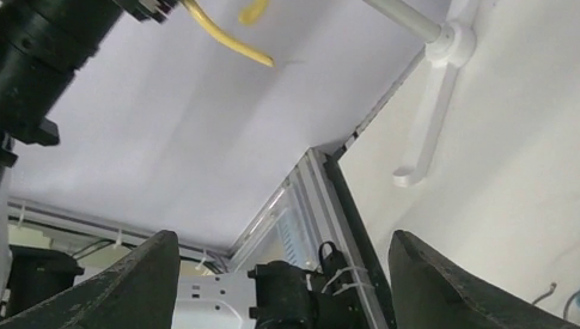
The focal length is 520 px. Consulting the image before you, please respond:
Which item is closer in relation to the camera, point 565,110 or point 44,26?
point 44,26

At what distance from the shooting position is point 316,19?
723 mm

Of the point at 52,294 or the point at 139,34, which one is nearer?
the point at 52,294

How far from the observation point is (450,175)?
1.969 ft

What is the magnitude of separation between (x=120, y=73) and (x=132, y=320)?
0.670 meters

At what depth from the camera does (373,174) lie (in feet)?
2.346

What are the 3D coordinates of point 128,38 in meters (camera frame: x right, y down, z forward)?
(-0.215, -0.167, 0.689)

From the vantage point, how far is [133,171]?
83.3cm

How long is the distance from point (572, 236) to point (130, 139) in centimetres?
60.9

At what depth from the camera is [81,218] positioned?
2.854ft

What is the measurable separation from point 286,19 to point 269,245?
38.3 cm

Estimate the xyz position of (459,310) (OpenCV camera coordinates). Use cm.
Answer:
(2.9, 2.5, 8.8)

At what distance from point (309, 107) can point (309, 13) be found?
0.156 metres

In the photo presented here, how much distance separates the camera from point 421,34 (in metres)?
0.617

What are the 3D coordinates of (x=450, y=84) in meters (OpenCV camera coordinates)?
(0.197, -0.098, 0.637)

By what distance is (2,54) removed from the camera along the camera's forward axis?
11.65 inches

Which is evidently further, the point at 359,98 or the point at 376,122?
the point at 359,98

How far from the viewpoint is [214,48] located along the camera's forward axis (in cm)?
71.9

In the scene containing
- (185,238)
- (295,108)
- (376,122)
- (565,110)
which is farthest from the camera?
(185,238)

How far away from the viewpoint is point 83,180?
82.5cm

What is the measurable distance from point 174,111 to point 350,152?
27.2cm

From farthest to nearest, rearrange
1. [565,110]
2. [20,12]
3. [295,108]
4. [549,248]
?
[295,108], [565,110], [549,248], [20,12]

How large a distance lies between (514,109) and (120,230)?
0.664 m
